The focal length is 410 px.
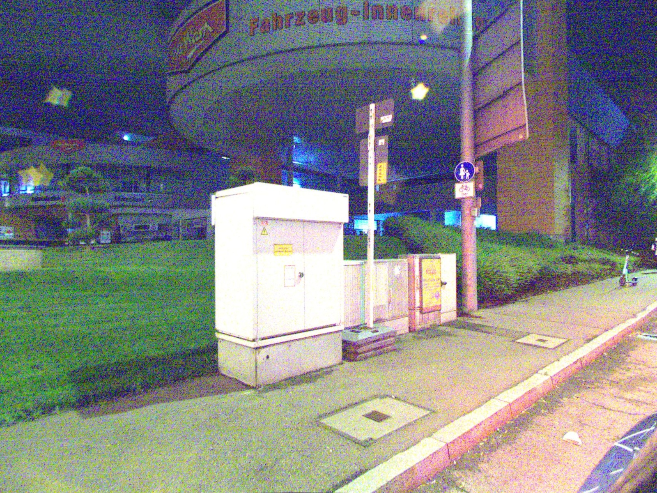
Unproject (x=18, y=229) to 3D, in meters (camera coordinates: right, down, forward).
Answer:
(-41.94, -2.21, 52.37)

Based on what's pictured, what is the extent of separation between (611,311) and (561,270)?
8307 millimetres

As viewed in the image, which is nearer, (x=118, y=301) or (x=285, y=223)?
(x=285, y=223)

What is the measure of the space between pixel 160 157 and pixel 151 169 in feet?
22.3

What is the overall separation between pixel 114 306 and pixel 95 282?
1183 mm

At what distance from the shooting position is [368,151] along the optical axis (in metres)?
5.36

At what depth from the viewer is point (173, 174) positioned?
58.6 m

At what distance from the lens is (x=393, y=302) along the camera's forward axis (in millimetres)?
6170

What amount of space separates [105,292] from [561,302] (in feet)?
31.3

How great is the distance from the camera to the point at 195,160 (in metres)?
51.2

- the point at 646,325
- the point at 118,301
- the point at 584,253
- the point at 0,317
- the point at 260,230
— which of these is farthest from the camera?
the point at 584,253

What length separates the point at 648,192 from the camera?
2984cm

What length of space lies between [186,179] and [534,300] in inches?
2339

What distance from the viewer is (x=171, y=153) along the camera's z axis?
49178 millimetres

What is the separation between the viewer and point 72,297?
5551 mm

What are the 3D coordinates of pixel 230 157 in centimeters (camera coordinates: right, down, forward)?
(-1197, -1041, 4877)

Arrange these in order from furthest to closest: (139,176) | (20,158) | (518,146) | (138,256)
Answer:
(139,176) → (20,158) → (518,146) → (138,256)

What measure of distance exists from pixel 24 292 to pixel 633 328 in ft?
31.8

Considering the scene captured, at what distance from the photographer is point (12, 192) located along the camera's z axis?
47293 mm

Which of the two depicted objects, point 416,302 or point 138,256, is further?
point 138,256

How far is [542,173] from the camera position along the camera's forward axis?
82.9 ft

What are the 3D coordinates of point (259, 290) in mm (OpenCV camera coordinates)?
(-662, 400, 3860)

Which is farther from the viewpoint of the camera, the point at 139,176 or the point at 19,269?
the point at 139,176
